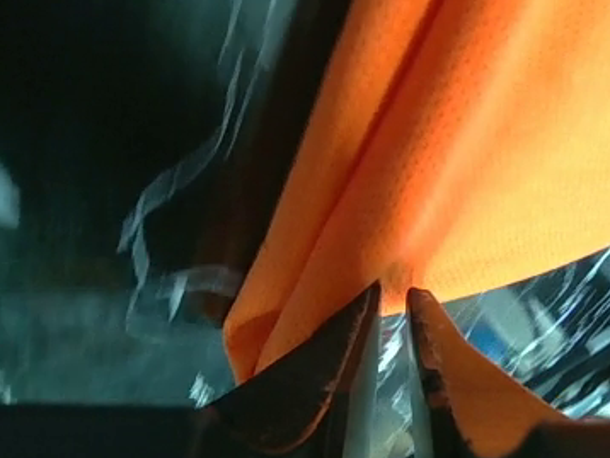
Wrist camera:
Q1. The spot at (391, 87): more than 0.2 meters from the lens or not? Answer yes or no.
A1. No

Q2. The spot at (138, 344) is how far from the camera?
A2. Approx. 0.121 meters

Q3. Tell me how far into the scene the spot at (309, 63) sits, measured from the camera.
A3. Approx. 0.087 meters

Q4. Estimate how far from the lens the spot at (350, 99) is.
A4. Approx. 0.095 meters

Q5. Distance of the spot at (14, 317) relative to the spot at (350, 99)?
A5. Approx. 0.055 meters

